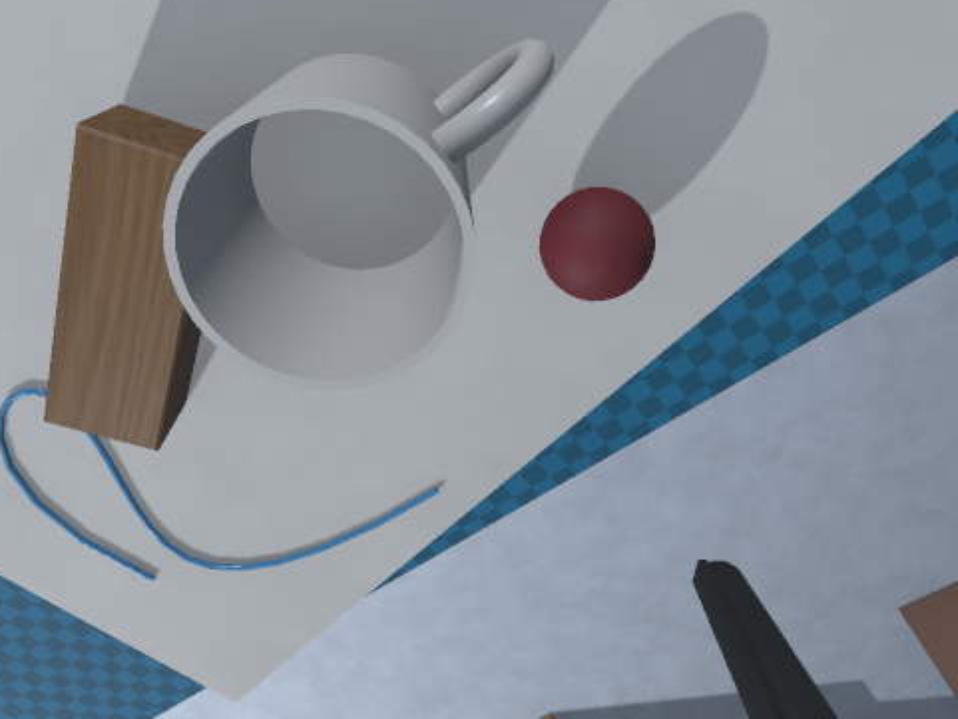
[INFO] the mug at x=339, y=216 z-depth: 27cm
[INFO] gripper lateral delta to the ball at x=596, y=243: right by 7cm
[INFO] move to point x=606, y=158 in tool frame: right by 7cm, up by 1cm and forward by 19cm
[INFO] gripper nearer point x=295, y=377 vs the block at x=120, y=285: point x=295, y=377
[INFO] claw tip to point x=142, y=425 distance: 20cm
[INFO] TCP lateral offset to the mug at x=339, y=216: left by 2cm
